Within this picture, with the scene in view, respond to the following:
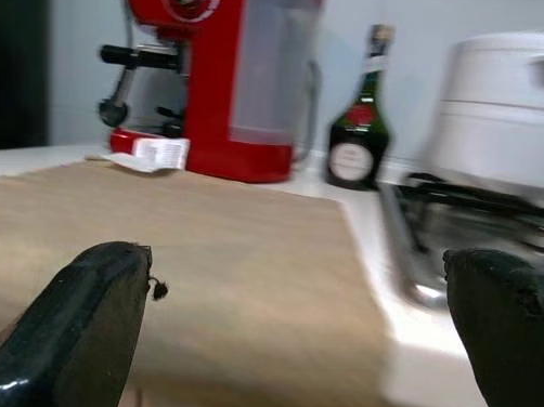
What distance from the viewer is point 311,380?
9.21 inches

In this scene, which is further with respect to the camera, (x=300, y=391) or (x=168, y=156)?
(x=168, y=156)

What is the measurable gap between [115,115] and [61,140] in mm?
302

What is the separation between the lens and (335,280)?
0.274 meters

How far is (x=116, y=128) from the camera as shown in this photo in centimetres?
62.5

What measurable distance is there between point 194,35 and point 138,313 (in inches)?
20.97

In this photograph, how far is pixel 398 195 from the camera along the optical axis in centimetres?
54.6

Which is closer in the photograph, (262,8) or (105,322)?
(105,322)

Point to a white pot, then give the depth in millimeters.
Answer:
(528, 112), 469 millimeters

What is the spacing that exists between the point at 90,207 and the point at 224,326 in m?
0.185

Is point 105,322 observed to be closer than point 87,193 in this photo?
Yes

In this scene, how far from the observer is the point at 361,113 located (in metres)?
0.636

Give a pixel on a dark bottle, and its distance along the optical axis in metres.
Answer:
(359, 122), 0.634 metres

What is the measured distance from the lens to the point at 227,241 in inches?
12.52

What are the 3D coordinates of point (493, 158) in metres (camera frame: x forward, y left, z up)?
(0.486, -0.245, 0.050)

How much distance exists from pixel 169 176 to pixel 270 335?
325mm

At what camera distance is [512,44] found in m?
0.466

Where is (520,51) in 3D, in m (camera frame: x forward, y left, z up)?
(0.462, -0.261, 0.159)

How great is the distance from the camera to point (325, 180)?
2.289 ft

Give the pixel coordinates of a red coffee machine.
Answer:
[218,67]
